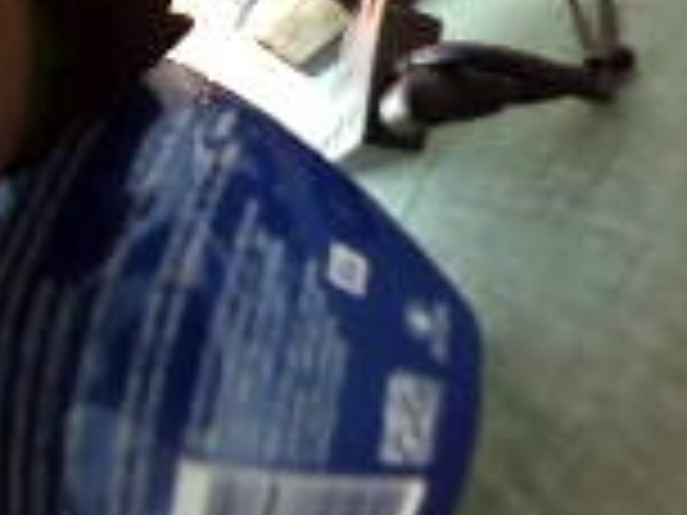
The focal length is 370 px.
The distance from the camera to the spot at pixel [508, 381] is 8 centimetres.
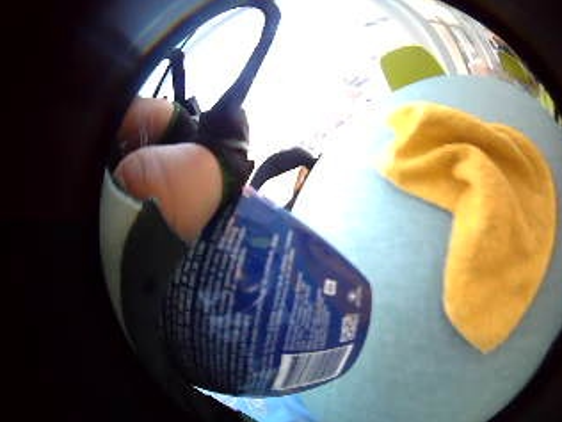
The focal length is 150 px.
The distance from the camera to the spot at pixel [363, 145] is 25 centimetres.
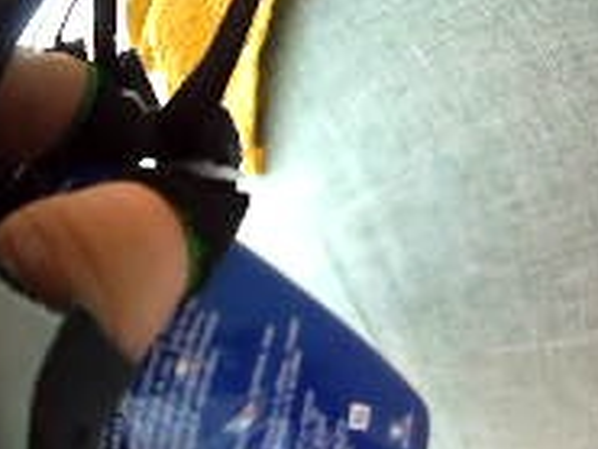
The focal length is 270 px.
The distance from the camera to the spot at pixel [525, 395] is 7 centimetres.
